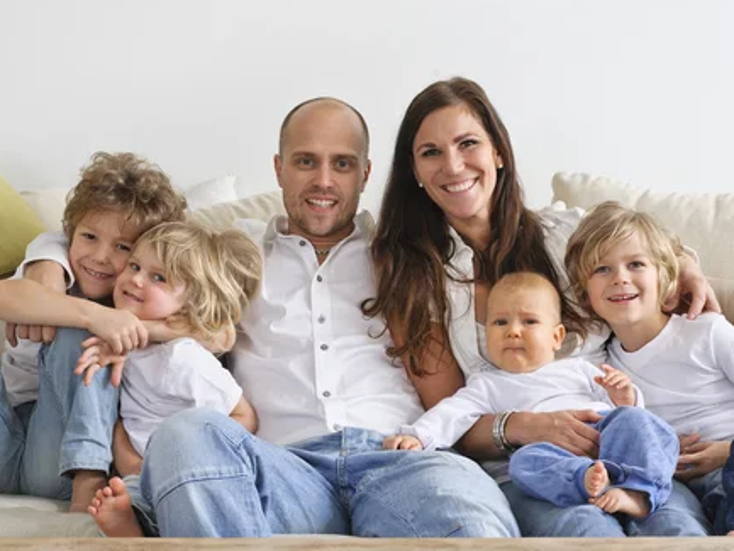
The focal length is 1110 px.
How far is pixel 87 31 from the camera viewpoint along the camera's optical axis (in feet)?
9.72

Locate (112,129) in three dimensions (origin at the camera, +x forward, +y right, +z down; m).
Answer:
(2.99, -0.68, -0.39)

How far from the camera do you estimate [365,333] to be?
222 cm

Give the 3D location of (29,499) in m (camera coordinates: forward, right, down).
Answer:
(2.04, -0.62, 0.41)

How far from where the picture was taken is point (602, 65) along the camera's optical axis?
301 cm

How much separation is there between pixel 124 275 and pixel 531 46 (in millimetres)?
1388

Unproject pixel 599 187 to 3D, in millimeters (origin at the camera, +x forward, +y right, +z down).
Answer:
(2607, 544, -207)

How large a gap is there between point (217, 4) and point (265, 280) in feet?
3.38

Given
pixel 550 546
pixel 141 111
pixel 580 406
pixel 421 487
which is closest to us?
pixel 550 546

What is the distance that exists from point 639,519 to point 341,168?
940 millimetres

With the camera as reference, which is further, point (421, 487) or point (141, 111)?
point (141, 111)

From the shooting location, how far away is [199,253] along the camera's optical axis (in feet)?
7.02

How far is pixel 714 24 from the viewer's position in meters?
3.01

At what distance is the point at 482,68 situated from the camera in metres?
3.00

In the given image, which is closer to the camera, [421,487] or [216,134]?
[421,487]

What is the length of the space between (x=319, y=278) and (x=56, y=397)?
1.83 ft

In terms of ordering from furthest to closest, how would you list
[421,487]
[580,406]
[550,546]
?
[580,406] → [421,487] → [550,546]

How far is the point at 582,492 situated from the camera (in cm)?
175

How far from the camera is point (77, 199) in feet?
7.42

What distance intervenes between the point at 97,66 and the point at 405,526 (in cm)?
177

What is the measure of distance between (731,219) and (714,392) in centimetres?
56

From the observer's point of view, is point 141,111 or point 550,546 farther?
point 141,111

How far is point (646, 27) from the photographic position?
9.87 feet
